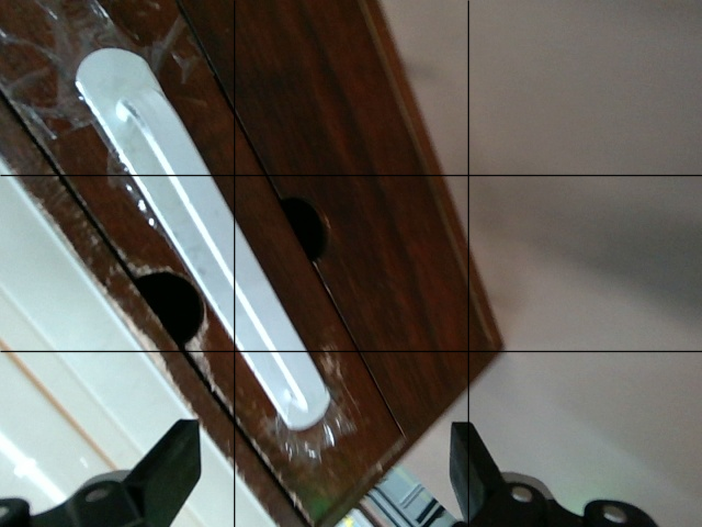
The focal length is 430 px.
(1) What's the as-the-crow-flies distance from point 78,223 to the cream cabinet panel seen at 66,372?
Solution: about 2.7 inches
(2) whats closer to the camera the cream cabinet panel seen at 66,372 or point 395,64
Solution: the cream cabinet panel seen at 66,372
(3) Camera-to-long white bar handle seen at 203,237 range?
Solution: about 7.8 inches
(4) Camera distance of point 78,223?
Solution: about 7.1 inches
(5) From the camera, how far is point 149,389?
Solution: about 8.2 inches
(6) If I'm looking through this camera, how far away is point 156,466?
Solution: about 4.5 inches
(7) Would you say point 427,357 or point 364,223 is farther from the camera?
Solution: point 427,357
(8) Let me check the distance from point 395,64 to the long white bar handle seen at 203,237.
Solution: about 6.4 inches
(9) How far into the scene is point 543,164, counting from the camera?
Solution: about 9.2 inches
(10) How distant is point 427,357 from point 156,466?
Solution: about 8.7 inches
